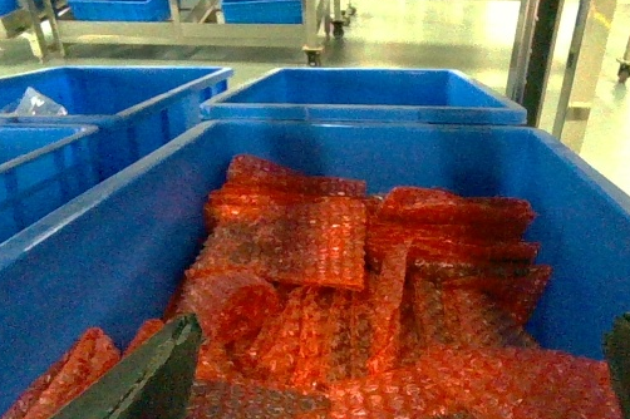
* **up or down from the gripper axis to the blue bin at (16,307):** down
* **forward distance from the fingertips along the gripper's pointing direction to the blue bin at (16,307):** 10.2 cm
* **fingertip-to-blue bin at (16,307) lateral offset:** left: 16.8 cm
